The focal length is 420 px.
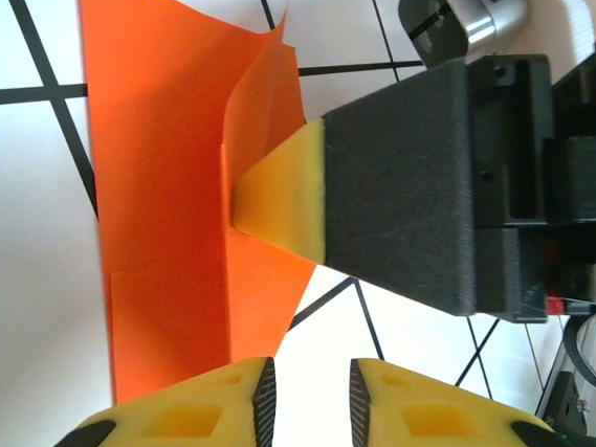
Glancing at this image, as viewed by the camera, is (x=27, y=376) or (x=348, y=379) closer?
(x=27, y=376)

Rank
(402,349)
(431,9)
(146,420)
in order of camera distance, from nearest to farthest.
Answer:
(146,420) < (431,9) < (402,349)

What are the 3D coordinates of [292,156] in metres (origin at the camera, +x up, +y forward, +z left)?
(0.017, 0.103, 0.001)

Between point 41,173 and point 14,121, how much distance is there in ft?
0.05

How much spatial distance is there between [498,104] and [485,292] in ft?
0.15

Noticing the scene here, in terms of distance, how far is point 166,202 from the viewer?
13.7cm

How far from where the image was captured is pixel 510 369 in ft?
1.04

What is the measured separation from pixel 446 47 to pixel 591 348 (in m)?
0.52

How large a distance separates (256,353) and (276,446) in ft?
0.12

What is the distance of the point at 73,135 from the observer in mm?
120

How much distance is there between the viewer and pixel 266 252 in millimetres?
161

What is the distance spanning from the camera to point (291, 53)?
192 millimetres

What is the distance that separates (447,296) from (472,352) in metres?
0.22

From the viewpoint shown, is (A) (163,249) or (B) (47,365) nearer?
(B) (47,365)

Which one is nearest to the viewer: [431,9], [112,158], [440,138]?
[440,138]

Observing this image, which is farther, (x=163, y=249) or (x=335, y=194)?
(x=163, y=249)

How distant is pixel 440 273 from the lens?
89 millimetres

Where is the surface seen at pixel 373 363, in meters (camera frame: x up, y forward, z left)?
(-0.029, 0.085, -0.016)

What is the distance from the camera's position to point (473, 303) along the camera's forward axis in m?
0.09

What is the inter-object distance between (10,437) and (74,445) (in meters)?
0.06

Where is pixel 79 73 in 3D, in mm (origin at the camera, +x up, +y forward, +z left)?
(44, 123, 65)

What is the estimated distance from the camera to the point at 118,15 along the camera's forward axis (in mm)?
134

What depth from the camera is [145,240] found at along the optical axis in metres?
0.13
